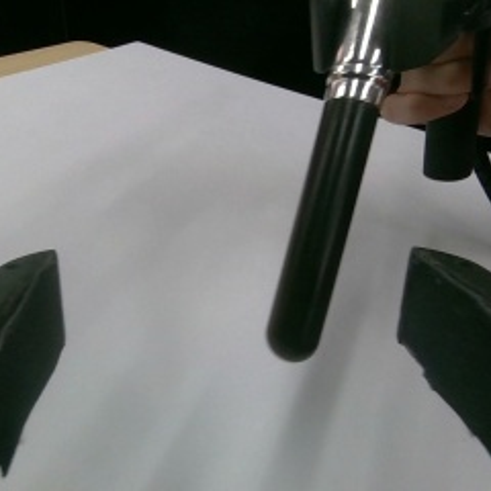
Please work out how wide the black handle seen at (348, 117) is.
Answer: Maybe 1.5 cm.
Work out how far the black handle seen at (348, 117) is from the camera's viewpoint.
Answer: Estimated at 12.5 cm.
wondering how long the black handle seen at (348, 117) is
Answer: Probably 7.7 cm.
